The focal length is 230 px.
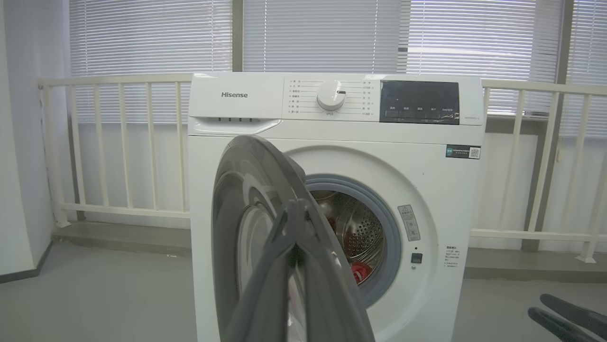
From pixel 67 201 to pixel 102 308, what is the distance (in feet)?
2.695

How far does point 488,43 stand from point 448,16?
23.7 cm

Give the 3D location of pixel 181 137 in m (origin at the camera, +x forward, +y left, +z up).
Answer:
(1.165, 0.615, 0.134)

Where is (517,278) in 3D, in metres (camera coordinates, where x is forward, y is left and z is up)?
(1.116, -1.096, -0.581)

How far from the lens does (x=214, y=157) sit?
0.478 m

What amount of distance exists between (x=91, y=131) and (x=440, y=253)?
1.671 m

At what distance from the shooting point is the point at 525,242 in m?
1.288

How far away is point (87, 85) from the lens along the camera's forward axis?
1.171 meters

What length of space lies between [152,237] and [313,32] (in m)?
1.432

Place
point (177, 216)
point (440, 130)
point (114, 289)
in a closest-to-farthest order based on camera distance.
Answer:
1. point (440, 130)
2. point (114, 289)
3. point (177, 216)

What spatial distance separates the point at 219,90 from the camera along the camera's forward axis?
1.558 feet

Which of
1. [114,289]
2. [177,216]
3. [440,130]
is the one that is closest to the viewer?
[440,130]

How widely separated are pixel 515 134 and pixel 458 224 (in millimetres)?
1150

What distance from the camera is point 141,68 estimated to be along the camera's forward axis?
1.188 m

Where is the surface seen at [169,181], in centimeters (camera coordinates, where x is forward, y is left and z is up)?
(126.1, 73.5, -9.6)

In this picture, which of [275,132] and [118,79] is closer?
[275,132]

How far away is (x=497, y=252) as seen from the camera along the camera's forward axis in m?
1.259

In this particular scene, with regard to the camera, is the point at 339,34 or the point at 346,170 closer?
the point at 346,170

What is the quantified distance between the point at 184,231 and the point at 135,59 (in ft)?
3.284

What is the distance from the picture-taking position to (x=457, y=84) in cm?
44.6

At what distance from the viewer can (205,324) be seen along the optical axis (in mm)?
525

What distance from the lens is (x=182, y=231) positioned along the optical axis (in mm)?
1394
